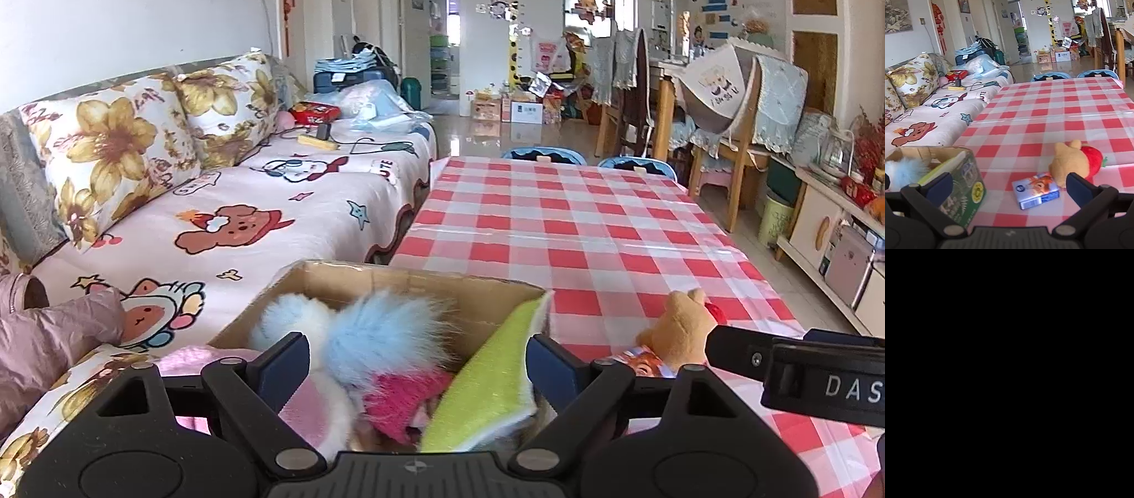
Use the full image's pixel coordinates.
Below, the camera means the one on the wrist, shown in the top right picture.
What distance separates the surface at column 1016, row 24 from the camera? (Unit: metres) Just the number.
4.82
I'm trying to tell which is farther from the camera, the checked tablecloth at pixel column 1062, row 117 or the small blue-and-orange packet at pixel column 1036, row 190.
checked tablecloth
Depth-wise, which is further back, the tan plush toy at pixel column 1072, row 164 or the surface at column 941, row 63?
surface at column 941, row 63
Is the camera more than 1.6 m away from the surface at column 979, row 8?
Yep.
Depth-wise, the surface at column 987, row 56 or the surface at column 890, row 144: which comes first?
surface at column 890, row 144
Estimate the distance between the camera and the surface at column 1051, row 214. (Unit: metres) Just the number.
0.27
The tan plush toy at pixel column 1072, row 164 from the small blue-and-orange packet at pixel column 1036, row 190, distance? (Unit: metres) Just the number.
0.07
